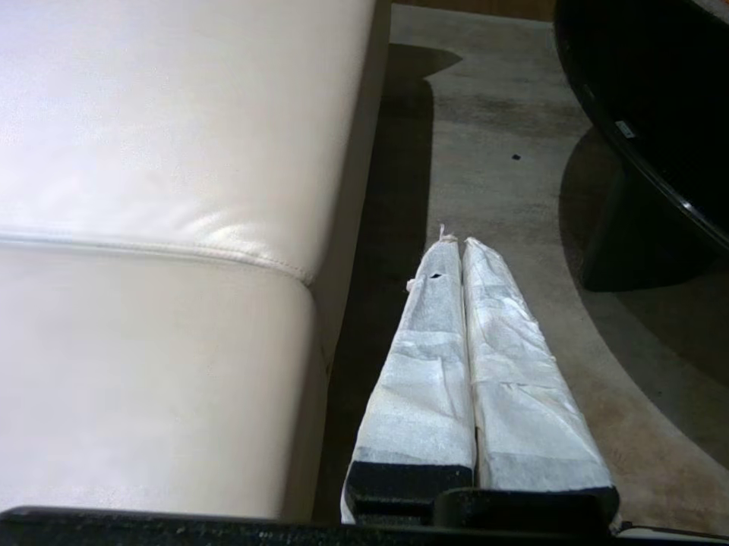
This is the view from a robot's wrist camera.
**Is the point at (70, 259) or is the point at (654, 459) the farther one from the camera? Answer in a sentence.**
The point at (654, 459), it's more distant.

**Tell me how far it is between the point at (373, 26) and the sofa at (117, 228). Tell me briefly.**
Approximately 39.3 centimeters.

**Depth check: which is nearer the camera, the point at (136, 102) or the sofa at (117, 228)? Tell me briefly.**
Going with the sofa at (117, 228).

